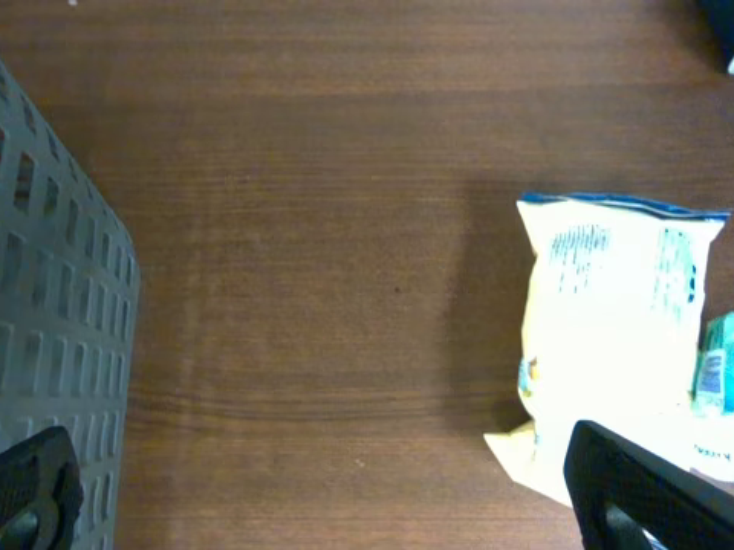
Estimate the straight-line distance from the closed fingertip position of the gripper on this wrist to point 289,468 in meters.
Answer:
0.28

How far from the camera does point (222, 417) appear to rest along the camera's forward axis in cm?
35.7

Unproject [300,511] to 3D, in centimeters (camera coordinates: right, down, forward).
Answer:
(-4.7, 16.6, 34.4)

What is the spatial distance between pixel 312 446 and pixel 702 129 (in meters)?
0.41

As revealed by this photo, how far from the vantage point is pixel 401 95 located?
1.411 feet

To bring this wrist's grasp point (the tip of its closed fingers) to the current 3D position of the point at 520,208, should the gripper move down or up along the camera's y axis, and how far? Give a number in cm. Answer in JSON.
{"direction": "up", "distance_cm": 8.1}

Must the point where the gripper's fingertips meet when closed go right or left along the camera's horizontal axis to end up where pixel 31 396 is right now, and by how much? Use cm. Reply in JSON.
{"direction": "left", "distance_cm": 13.4}

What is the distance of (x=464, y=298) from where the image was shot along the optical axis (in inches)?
15.28

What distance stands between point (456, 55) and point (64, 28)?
359 mm

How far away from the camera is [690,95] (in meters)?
0.44

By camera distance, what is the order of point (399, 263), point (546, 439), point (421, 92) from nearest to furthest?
point (546, 439), point (399, 263), point (421, 92)

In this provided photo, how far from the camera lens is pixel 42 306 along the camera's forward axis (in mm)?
205

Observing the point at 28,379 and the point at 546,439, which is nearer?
the point at 28,379

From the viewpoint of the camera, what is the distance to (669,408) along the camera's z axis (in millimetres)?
324

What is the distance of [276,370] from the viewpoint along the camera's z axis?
36.7 cm

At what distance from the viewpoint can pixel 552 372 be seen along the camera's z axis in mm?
326

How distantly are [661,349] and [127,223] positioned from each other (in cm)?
39.7

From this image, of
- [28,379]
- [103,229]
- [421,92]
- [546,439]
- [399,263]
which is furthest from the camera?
[421,92]

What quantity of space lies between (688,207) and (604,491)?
1.323 ft

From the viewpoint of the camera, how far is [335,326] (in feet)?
1.24

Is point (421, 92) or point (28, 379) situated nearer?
point (28, 379)

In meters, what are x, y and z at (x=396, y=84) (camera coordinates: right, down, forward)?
(0.025, -0.165, 0.432)

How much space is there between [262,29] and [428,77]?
15.6cm

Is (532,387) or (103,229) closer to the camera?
(103,229)

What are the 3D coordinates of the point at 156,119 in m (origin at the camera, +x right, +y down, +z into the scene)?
(-0.182, -0.135, 0.415)

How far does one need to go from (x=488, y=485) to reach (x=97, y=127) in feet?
1.40

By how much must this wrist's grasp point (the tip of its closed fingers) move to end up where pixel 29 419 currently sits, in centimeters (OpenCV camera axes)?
(-13.4, 2.8, 10.3)
